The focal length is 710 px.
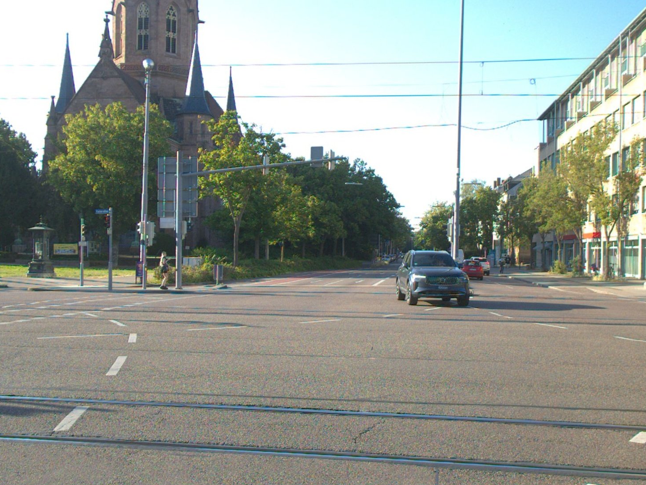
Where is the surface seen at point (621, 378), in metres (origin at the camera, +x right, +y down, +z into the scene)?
(3.68, 1.60, 8.79)

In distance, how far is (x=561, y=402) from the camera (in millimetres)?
7369

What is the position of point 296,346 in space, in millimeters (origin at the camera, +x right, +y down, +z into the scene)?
(-427, 1585, 11397)

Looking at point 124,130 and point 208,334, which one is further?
point 124,130

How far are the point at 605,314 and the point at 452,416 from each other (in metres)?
14.6

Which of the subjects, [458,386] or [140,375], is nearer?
[458,386]

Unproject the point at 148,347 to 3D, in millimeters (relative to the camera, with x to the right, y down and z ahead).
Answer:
(-2699, 1548, 11053)

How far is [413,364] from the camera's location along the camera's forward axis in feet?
31.3

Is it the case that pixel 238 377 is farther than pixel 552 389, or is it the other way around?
pixel 238 377

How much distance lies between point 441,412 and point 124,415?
3059mm

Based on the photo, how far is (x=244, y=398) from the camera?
292 inches

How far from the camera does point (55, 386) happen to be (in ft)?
26.5

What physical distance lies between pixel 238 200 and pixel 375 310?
128 feet

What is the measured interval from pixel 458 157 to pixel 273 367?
24078 millimetres

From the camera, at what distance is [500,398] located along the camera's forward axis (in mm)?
7647

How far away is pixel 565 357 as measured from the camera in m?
10.5

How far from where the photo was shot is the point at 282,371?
9.03 metres

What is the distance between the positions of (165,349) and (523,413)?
5.89m

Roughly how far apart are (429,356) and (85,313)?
412 inches

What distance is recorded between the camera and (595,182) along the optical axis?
5401 centimetres

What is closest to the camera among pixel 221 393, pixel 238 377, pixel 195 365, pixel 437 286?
pixel 221 393

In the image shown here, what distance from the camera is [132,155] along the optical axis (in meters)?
66.9

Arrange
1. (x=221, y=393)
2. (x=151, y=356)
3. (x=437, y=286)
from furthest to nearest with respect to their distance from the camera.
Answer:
(x=437, y=286)
(x=151, y=356)
(x=221, y=393)
